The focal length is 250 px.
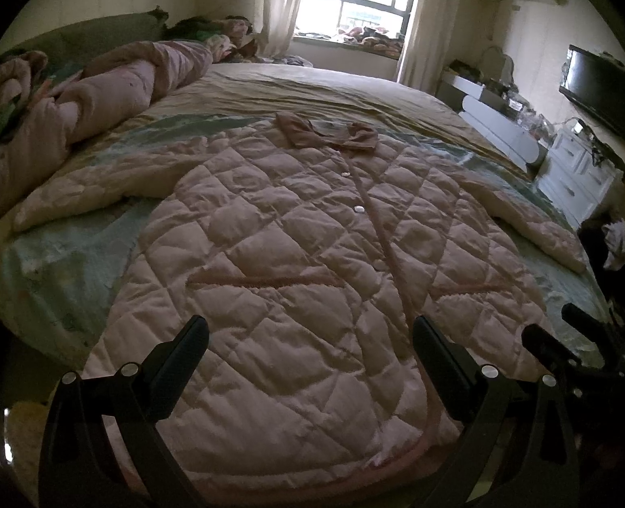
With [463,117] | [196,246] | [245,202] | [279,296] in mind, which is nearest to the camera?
[279,296]

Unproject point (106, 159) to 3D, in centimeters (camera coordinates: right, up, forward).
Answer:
(-50.0, 23.0, 41.7)

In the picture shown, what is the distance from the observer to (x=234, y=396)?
137 mm

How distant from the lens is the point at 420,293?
24.8cm

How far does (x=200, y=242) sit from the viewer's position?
0.241 metres

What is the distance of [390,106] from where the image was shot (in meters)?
0.853

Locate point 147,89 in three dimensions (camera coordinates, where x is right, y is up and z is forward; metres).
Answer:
(-0.599, 0.596, 0.607)

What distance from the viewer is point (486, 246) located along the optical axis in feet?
1.022

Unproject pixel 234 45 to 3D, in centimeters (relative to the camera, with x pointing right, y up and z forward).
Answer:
(-66.6, 178.4, 149.8)

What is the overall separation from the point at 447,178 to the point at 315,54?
2.674 meters

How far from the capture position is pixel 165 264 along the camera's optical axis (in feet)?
0.686

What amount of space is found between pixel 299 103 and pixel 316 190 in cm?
54.4

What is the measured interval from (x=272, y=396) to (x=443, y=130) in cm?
99.1

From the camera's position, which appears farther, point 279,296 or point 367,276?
point 367,276

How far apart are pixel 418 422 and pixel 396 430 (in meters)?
0.022

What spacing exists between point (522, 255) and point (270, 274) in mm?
469

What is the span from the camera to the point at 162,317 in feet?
0.568

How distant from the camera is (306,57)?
212.7cm

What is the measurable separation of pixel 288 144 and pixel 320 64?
259.1 centimetres

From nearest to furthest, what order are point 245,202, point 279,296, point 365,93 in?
point 279,296 → point 245,202 → point 365,93

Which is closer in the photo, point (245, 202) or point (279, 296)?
point (279, 296)

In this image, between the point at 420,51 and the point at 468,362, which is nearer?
the point at 468,362

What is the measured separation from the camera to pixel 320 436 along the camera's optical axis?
0.422ft
